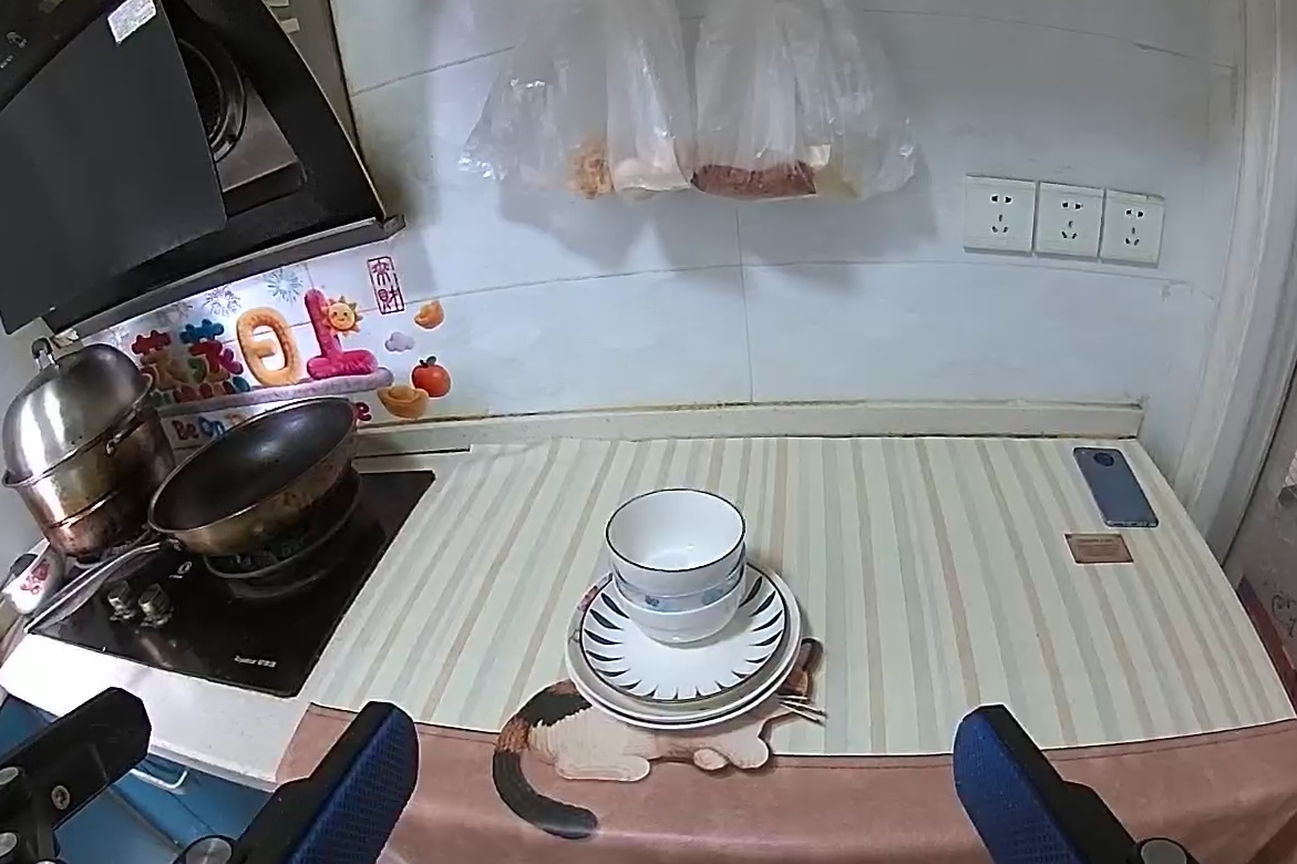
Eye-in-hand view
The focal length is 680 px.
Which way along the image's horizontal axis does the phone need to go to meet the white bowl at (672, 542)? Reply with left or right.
left
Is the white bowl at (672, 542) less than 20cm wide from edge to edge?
Yes
